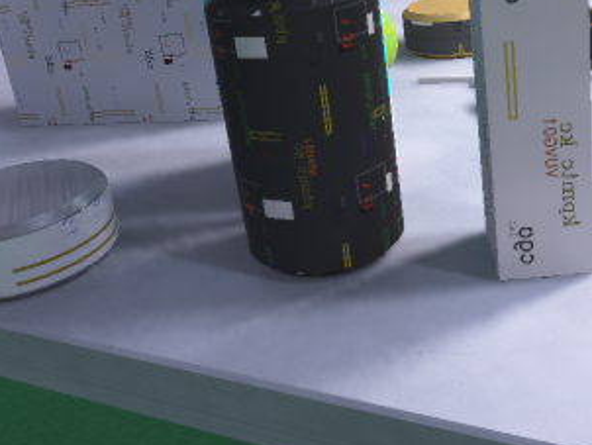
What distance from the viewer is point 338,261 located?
326mm

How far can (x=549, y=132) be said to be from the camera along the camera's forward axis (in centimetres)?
28.2

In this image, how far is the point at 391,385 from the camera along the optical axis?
10.57 inches

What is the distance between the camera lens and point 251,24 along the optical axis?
0.941 feet

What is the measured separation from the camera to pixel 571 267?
30.6 centimetres

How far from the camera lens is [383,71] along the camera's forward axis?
314 mm

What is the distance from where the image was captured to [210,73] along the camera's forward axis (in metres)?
0.526

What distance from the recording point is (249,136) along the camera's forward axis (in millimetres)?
311
